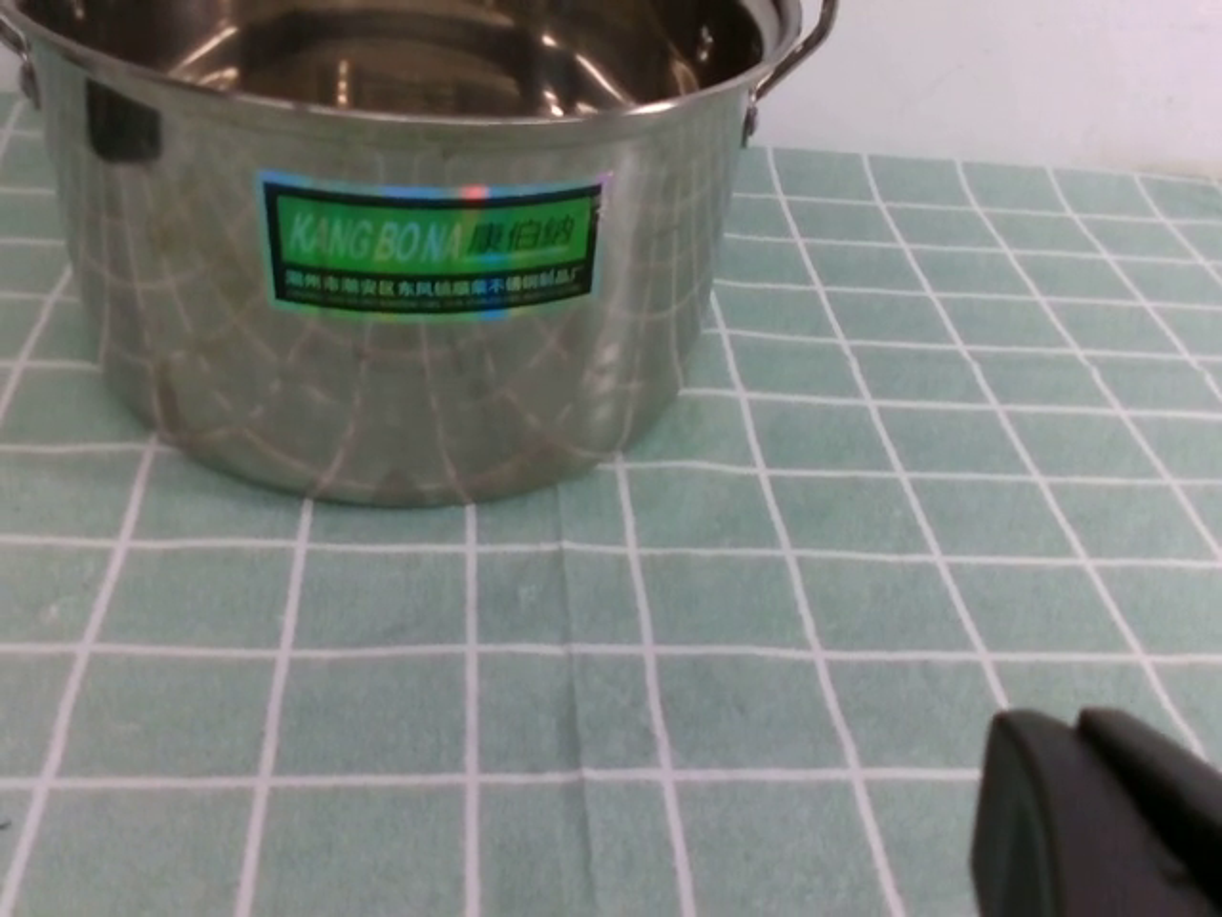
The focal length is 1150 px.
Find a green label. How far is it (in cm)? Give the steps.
Location: (392, 253)
Edges: (266, 243), (594, 252)
Apparent span = √((594 − 266)² + (252 − 243)²) = 328 px
True span ≈ 8.4 cm
Depth = focal length × true span ÷ apparent span = 1150 × 8.4 ÷ 328 = 29.5 cm
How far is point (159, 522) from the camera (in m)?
0.341
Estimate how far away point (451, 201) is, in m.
0.282
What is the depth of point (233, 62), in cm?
43.6
